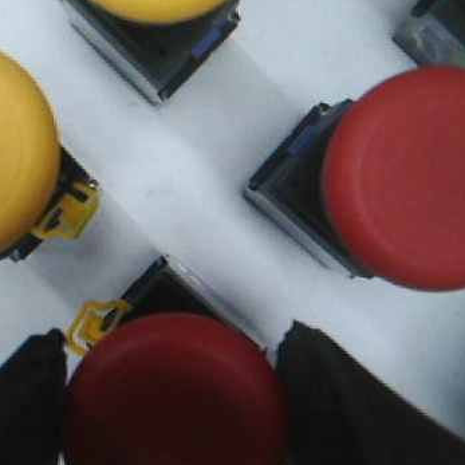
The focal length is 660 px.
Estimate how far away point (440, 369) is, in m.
0.187
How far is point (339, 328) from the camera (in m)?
0.186
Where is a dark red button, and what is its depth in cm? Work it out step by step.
Position in the image: (173, 422)
Endpoints: (63, 427), (286, 427)
Size in the image = 286 − 63 = 223 px
Physical size ≈ 3.8 cm
Depth = focal length × physical size ÷ size in the image = 660 × 3.8 ÷ 223 = 11.2 cm
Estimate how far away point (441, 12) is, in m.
0.159
